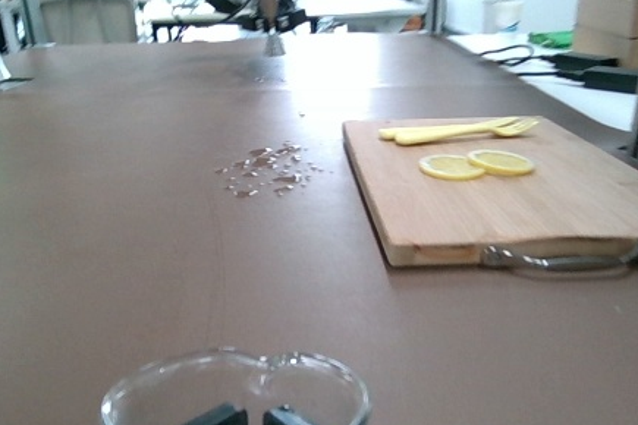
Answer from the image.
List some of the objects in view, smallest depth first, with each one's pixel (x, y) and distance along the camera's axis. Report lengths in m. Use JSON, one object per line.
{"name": "lemon slice", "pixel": [506, 163], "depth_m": 0.498}
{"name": "lemon slice", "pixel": [439, 166], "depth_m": 0.500}
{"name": "yellow fork", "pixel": [386, 134], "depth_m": 0.594}
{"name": "yellow fork", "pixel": [512, 129], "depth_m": 0.598}
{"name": "black power adapter", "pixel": [571, 60], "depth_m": 1.059}

